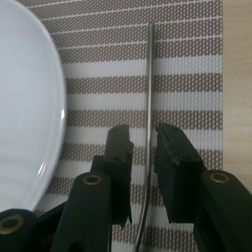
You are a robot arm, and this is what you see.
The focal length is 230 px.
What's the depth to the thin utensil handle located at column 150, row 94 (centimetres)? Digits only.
14.1
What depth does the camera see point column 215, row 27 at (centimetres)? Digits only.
14.0
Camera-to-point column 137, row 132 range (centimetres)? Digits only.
14.0
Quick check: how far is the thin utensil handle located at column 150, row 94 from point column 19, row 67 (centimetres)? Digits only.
9.8
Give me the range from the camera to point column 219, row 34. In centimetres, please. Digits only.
13.9
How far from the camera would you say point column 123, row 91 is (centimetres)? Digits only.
14.8
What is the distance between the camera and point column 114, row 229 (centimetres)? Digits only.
13.4
